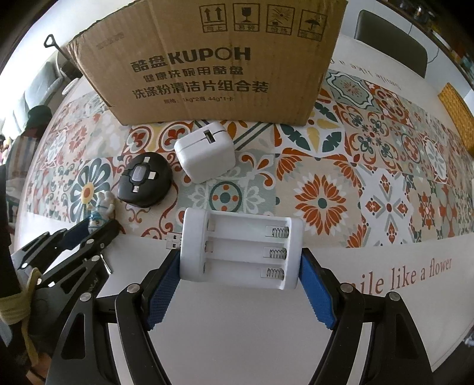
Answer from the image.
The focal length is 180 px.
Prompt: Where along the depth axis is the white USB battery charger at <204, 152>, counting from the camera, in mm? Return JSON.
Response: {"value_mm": 130}

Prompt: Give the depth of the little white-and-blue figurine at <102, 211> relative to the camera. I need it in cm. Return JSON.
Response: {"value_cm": 15}

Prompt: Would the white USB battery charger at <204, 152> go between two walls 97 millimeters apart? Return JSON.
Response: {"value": true}

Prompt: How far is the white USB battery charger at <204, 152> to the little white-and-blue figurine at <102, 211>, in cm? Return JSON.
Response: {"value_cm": 13}

